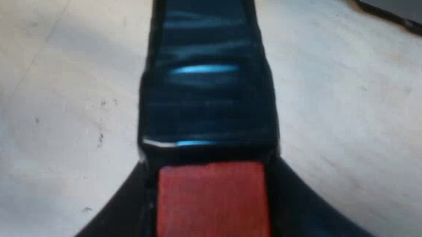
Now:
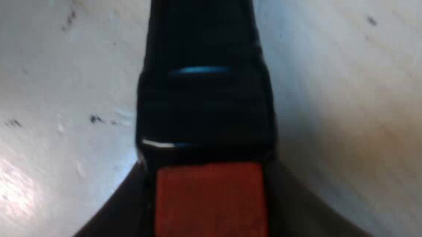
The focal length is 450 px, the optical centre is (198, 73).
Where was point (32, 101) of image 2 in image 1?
[93, 194]
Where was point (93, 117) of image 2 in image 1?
hidden
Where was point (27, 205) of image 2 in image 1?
out of view
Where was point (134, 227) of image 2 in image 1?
on the gripper
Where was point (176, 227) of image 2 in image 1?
moved
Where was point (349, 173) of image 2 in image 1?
hidden
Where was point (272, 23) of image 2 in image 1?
hidden
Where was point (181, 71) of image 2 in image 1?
moved
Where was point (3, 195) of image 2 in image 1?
out of view
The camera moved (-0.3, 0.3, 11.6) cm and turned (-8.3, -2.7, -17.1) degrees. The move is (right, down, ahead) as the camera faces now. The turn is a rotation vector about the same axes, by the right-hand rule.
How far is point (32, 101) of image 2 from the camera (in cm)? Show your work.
Same point in image 1: (93, 194)
Lens distortion: small
With the camera's turn undone = (93, 194) rotated by (8.3, 2.7, 17.1) degrees = (97, 95)
Disparity in x = 97 - 32 = 65 px
Pixels from centre = 97 - 198 = -101 px
Depth = (focal length · move right - pixels from centre · move ahead) / disparity = (450 · (-0.3) - (-101) · 11.6) / 65 = (-135 - (-1171.6)) / 65 = 1036.6 / 65 = 15.9 cm
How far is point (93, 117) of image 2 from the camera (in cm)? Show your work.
Same point in image 1: hidden, so can't triangulate
Depth ≈ 15.9 cm
